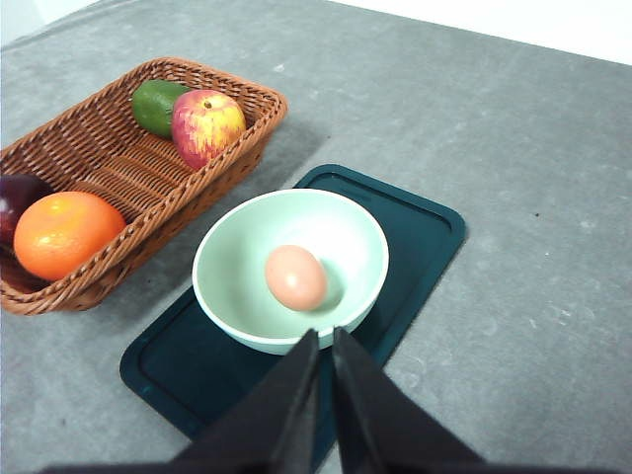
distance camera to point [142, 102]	45.9 centimetres
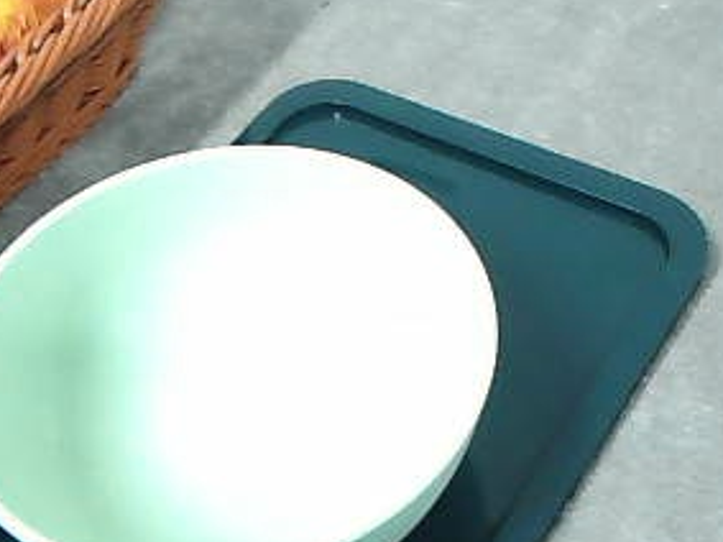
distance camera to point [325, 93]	42.1 centimetres
